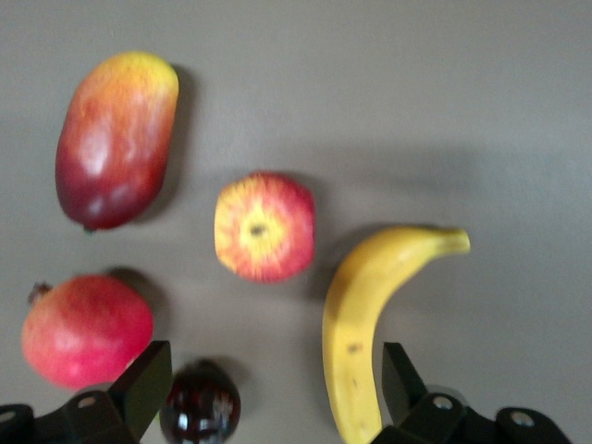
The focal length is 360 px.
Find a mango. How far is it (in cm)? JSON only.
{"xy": [117, 139], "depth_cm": 21.1}
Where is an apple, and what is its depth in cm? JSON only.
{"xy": [264, 227], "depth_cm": 20.8}
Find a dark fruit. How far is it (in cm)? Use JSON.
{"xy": [199, 408], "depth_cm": 25.0}
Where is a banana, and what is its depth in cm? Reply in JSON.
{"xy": [369, 324], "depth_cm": 24.8}
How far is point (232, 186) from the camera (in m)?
0.212
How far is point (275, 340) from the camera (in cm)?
29.0
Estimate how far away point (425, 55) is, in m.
0.245
